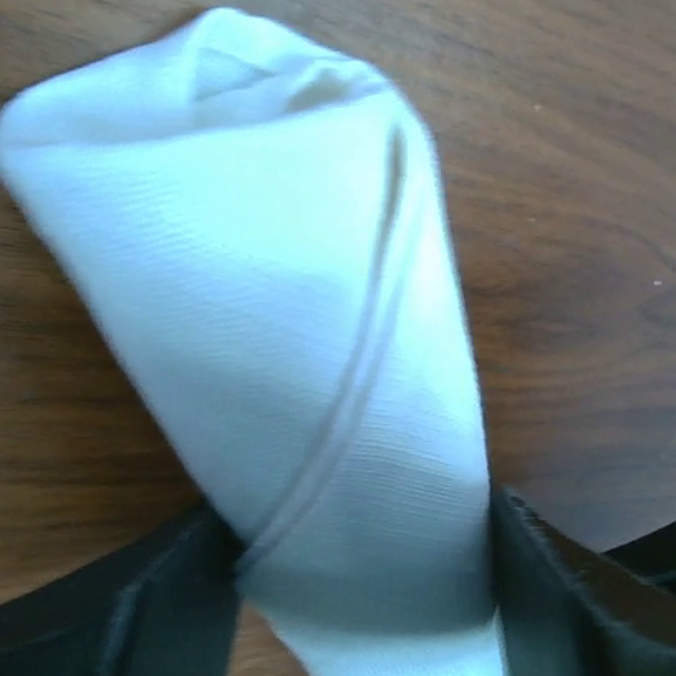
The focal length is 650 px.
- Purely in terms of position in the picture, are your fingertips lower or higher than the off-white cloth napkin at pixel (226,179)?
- lower
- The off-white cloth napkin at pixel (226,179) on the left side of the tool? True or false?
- true
